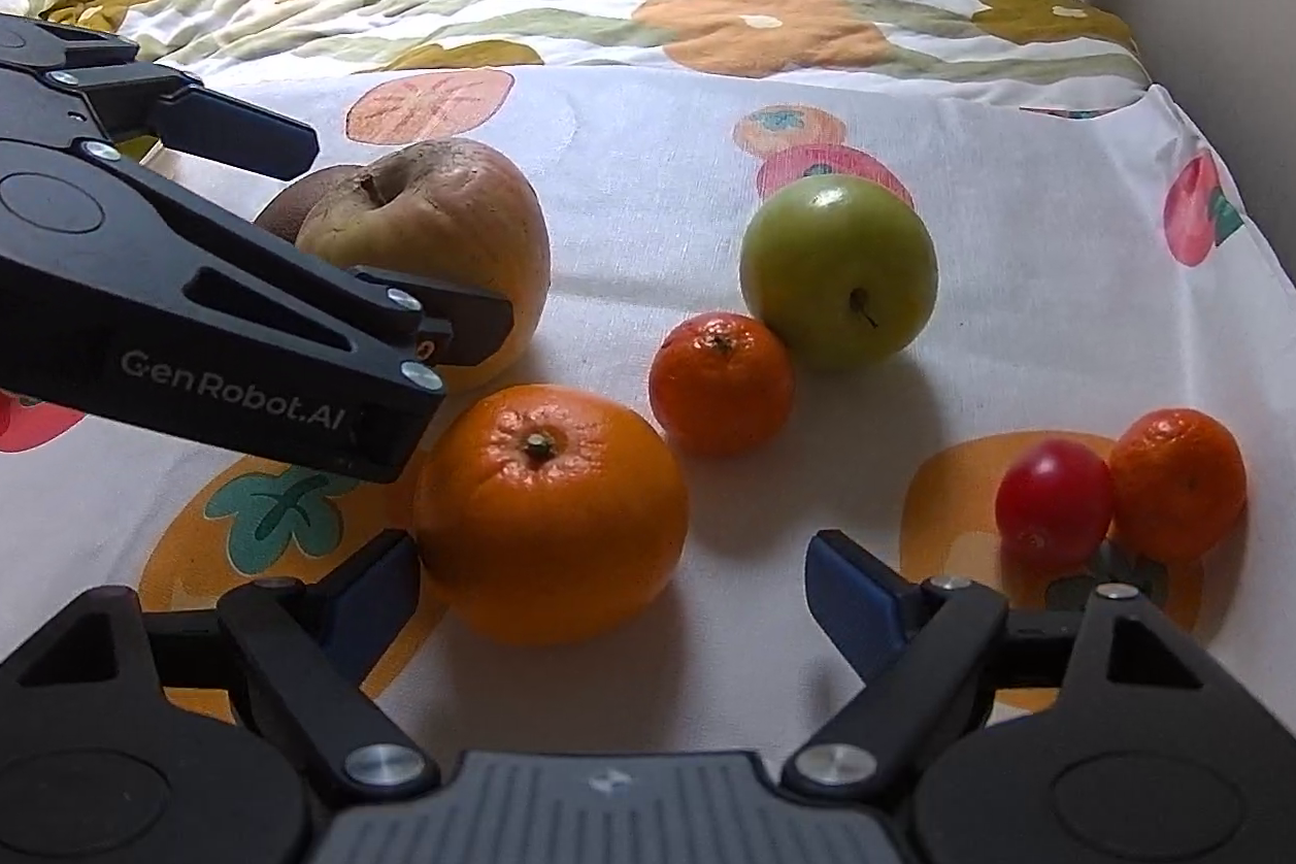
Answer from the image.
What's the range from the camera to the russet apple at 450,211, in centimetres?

18.2 centimetres

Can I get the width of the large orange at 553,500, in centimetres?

4.9 centimetres

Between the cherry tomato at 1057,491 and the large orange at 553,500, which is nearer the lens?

The large orange

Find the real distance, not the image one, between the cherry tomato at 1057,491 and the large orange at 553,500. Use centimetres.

11.8 centimetres

